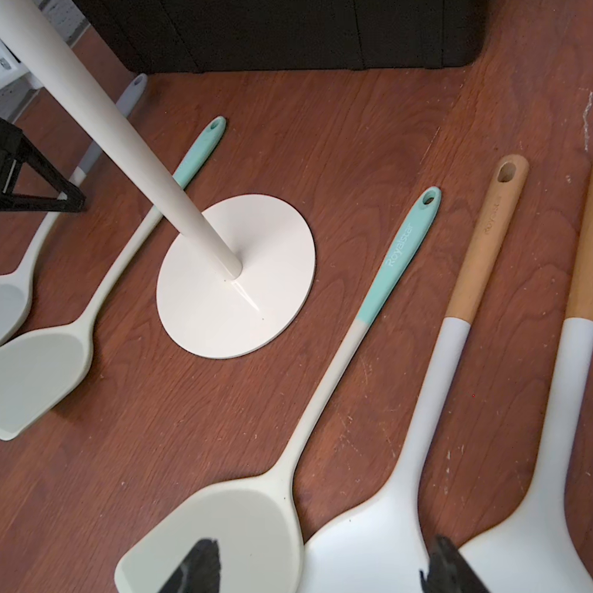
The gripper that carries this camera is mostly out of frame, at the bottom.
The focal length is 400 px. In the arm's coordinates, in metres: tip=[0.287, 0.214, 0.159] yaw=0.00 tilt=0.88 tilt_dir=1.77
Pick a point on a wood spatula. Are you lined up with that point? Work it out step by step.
Wood spatula: at (359, 571)
Spot straight below the gripper: (384, 534)
Offset right in the image ~ -0.014 m
Offset up in the image ~ -0.018 m
Image right, in the arm's axes = (cos(yaw), sin(yaw)) = (cos(0.00), sin(0.00)) = (1.000, 0.000)
Image up, in the arm's axes = (-sin(yaw), cos(yaw)) = (0.000, 1.000)
Move = offset right * image right + offset up * image up = -0.014 * (1.000, 0.000) + (-0.018) * (0.000, 1.000) = (-0.014, -0.018) m
Target = tip + move = (0.287, 0.214) + (-0.014, -0.018) = (0.273, 0.196) m
Length of the move = sqrt((-0.014)**2 + (-0.018)**2) = 0.023 m
Lined up (within 0.02 m)? 0.023 >= 0.02, so no
